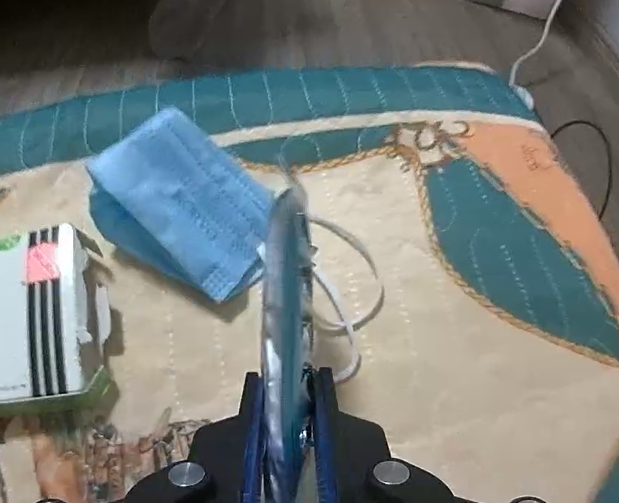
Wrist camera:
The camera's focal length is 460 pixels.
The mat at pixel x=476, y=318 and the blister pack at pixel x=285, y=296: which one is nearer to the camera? The blister pack
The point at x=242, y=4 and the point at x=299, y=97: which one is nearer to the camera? The point at x=299, y=97
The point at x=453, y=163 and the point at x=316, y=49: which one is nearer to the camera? The point at x=453, y=163
